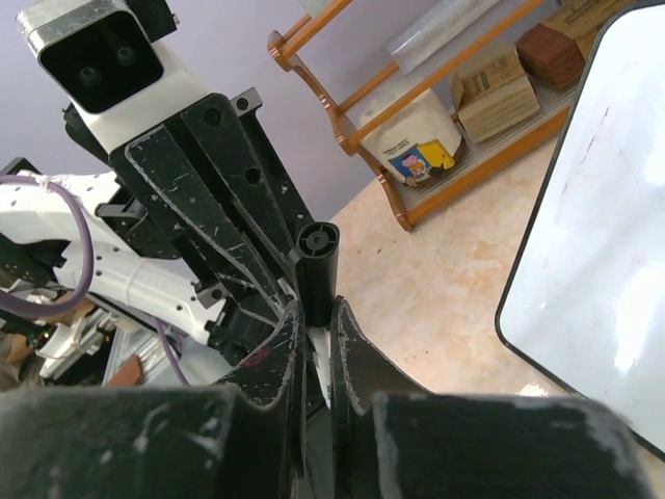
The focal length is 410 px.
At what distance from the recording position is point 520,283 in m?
0.377

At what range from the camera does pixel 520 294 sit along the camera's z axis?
1.235 feet

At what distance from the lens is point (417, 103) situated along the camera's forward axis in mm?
542

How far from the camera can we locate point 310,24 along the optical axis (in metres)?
0.504

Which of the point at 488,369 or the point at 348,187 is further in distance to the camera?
the point at 348,187

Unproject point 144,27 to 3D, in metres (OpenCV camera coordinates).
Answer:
(-0.080, -0.097, 0.173)

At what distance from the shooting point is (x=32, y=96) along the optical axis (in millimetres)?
673

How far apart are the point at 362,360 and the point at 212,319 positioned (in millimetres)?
435

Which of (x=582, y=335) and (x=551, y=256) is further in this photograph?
(x=551, y=256)

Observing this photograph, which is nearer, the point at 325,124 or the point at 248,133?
the point at 248,133

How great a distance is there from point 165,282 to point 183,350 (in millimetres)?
404

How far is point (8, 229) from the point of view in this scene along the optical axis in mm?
401

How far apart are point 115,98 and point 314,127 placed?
1.963 feet

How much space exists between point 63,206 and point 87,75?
0.241 m

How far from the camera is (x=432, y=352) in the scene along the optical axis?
46.2cm

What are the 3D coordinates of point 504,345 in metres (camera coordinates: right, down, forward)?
(0.165, 0.089, 0.387)

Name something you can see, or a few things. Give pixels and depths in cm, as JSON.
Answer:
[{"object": "orange wooden rack", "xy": [481, 178], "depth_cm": 56.4}]

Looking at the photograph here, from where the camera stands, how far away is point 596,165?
322 millimetres
